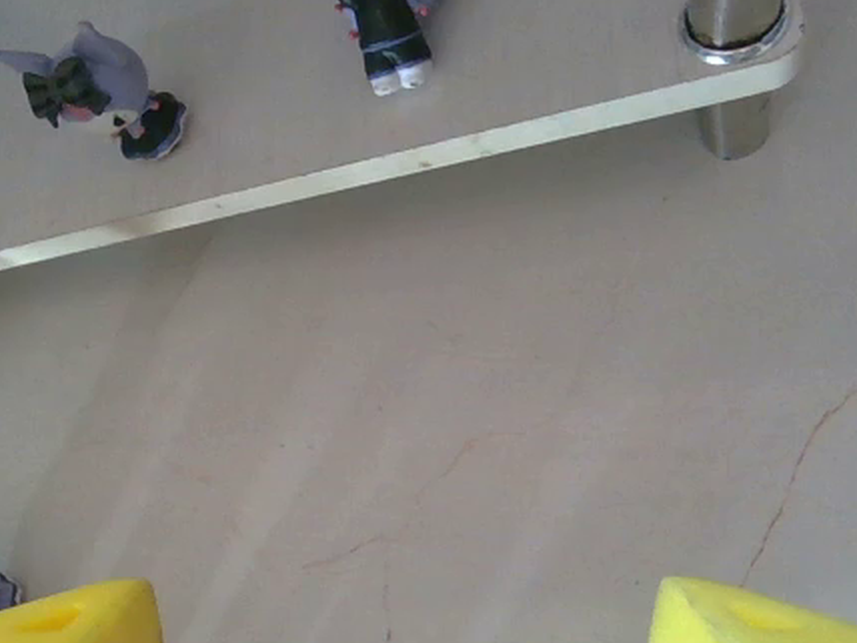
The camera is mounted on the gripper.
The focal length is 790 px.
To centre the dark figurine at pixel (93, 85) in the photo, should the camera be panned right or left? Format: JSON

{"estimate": "left"}

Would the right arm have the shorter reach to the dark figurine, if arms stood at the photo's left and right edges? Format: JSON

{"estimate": "no"}

